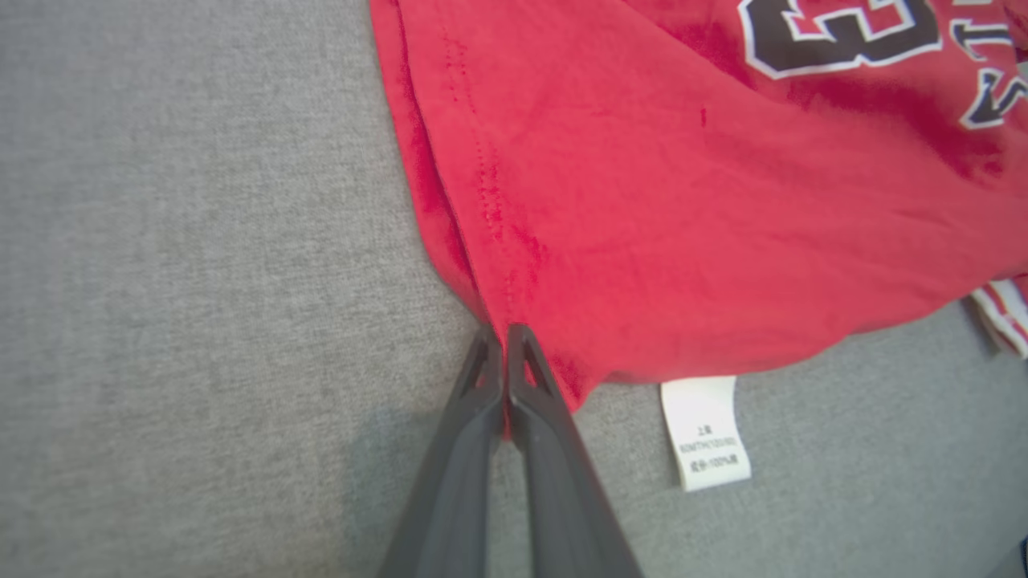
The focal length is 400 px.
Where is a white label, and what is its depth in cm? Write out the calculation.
Pixel: (697, 398)
Edges: (697, 378), (715, 485)
Size in the image = sqrt((715 - 697)^2 + (485 - 378)^2) = 109 px
Actual size: about 3.2 cm
Distance = focal length * actual size / size in the image = 400 * 3.2 / 109 = 11.7 cm
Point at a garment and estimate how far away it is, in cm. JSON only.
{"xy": [719, 175], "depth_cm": 14.1}
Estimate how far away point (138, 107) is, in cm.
9.9
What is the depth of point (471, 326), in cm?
10.8
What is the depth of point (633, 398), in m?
0.12
